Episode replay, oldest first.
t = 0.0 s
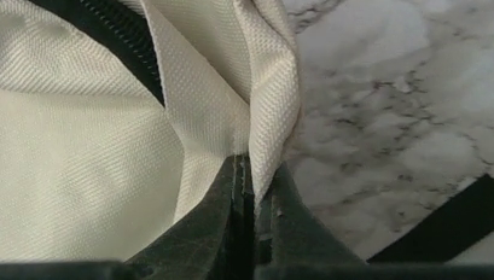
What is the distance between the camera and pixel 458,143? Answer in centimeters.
Looks like 27.9 centimeters.
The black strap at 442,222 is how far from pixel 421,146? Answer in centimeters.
Estimated: 4.4 centimeters.
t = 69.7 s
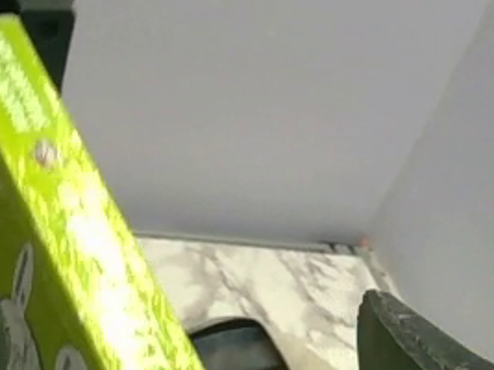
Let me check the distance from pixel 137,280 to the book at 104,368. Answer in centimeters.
Around 2.6 centimeters, point to point.
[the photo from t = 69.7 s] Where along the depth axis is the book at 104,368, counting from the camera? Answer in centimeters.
17.2 centimeters.
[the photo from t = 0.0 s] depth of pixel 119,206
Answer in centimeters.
Looks like 15.6 centimeters.
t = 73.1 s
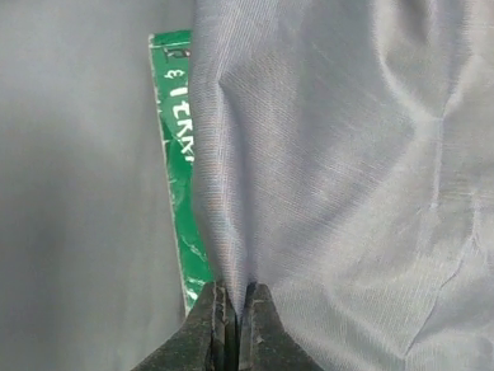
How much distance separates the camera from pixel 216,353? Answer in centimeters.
The camera is 9.6 centimeters from pixel 216,353.
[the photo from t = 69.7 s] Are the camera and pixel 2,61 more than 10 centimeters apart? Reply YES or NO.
YES
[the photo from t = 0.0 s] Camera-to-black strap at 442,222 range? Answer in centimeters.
The depth is 27.8 centimeters.
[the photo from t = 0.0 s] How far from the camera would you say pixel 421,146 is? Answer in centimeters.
It's roughly 29.5 centimeters from the lens.
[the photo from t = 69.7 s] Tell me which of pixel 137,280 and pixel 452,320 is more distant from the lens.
Pixel 452,320 is deeper.
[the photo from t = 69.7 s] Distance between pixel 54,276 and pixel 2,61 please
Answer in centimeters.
Just about 7.2 centimeters.
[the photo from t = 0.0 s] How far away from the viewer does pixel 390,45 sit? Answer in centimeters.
I'd say 31.6 centimeters.
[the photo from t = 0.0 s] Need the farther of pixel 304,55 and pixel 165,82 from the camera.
Farther: pixel 304,55
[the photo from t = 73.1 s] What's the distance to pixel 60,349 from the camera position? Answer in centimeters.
Approximately 22.6 centimeters.
